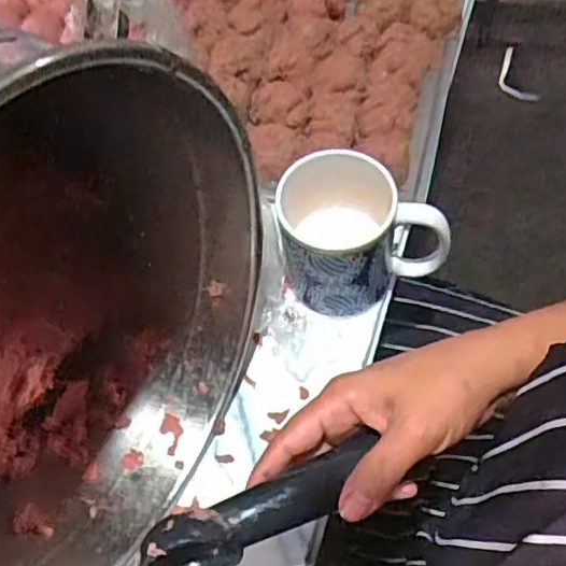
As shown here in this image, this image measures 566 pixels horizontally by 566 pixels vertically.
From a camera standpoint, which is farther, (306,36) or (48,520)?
(306,36)

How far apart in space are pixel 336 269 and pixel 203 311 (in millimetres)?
98

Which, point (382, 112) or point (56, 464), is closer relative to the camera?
point (56, 464)

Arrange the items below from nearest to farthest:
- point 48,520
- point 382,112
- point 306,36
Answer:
point 48,520, point 382,112, point 306,36

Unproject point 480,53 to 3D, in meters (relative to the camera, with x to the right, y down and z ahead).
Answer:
(0.391, -0.438, 1.415)

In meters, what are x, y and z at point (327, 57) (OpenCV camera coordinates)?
(0.041, -0.189, 0.633)

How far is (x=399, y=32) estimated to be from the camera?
0.612 m

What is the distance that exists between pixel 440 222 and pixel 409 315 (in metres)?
0.157

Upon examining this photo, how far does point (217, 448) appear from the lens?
0.475 meters

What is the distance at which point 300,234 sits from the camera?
52.2cm

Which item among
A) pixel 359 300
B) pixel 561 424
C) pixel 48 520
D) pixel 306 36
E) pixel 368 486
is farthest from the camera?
pixel 306 36

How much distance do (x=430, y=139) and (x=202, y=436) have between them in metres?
0.321

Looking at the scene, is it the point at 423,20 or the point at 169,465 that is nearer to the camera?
the point at 169,465

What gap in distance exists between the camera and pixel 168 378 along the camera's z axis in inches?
19.21

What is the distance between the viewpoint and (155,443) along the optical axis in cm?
47.3

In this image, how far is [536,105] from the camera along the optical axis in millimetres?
1562

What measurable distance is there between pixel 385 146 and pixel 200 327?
0.696 feet

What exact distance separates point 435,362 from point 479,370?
22 millimetres

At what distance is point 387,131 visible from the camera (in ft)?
1.885

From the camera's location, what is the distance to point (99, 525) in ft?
1.440

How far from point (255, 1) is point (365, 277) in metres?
0.317

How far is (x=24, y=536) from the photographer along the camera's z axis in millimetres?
422

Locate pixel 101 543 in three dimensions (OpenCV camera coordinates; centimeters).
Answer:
(-11.7, 17.0, 42.9)
